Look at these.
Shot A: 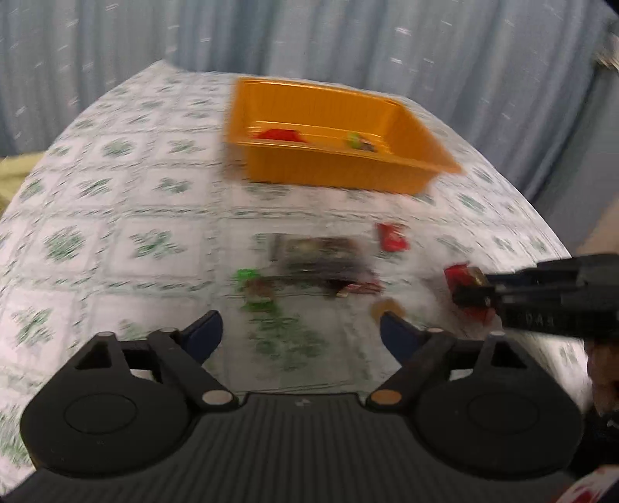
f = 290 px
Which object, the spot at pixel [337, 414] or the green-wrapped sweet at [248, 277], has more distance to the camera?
green-wrapped sweet at [248, 277]
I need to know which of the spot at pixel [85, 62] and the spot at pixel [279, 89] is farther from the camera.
spot at pixel [85, 62]
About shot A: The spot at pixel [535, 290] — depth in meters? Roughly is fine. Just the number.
0.13
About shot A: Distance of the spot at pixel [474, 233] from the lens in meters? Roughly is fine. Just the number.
0.32
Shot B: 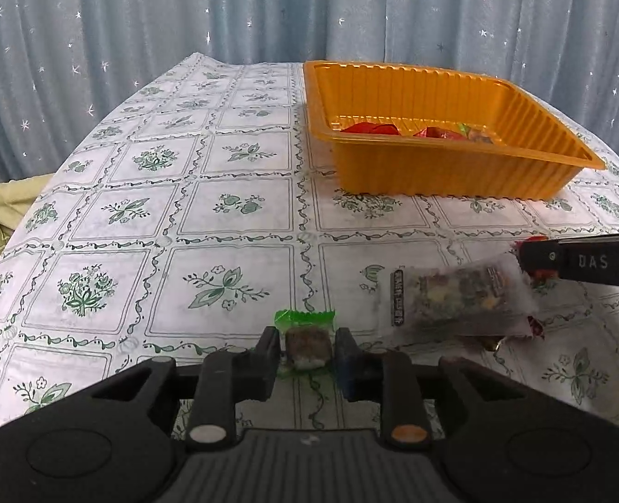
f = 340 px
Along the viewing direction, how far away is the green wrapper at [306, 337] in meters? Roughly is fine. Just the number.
0.15
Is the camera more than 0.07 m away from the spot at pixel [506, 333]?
Yes
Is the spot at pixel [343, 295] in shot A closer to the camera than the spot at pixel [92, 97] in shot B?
Yes
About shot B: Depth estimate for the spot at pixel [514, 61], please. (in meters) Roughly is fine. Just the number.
0.71
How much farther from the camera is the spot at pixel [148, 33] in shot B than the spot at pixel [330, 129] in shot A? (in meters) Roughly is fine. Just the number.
0.17
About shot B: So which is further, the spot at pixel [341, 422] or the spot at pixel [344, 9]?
spot at pixel [344, 9]
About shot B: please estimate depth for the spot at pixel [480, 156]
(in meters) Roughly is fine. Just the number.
0.23
